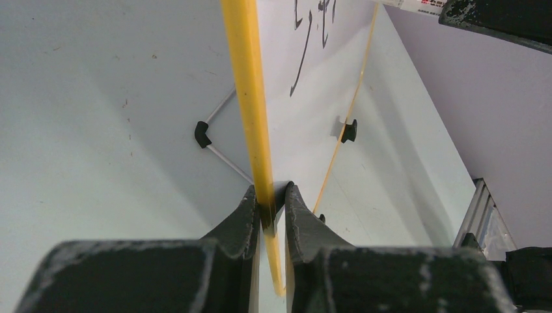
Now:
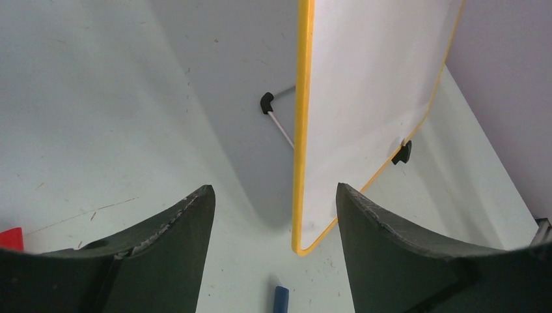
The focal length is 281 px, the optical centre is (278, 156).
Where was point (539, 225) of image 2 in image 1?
[476, 185]
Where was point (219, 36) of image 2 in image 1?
[157, 50]
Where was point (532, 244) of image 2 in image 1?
[469, 204]
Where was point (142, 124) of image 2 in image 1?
[81, 184]
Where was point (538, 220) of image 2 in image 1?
[475, 181]
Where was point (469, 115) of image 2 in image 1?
[419, 89]
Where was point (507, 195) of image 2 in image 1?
[451, 164]
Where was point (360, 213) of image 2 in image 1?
on the gripper
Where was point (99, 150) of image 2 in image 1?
[32, 229]
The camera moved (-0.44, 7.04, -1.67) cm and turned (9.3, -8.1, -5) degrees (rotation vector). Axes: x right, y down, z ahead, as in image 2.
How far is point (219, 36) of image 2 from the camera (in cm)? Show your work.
In image 1: (157, 50)
Lens distortion: small
Corrected for the turn = (157, 50) rotated by (-9.3, 8.1, 5) degrees = (213, 96)
Parallax in y = 96 − 36 = 60 px
Pixels from centre = 96 − 156 = -60 px
Depth = (focal length × move down − pixels from centre × move ahead) / parallax = (281 × 7.04 − (-60) × (-1.67)) / 60 = (1978.24 − 100.2) / 60 = 1878.04 / 60 = 31.3 cm
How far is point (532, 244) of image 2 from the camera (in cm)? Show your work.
In image 1: (469, 204)
Lens distortion: small
Corrected for the turn = (469, 204) rotated by (-9.3, 8.1, 5) degrees = (538, 284)
Parallax in y = 284 − 244 = 40 px
Pixels from centre = 284 − 156 = 128 px
Depth = (focal length × move down − pixels from centre × move ahead) / parallax = (281 × 7.04 − 128 × (-1.67)) / 40 = (1978.24 − (-213.76)) / 40 = 2192 / 40 = 54.8 cm
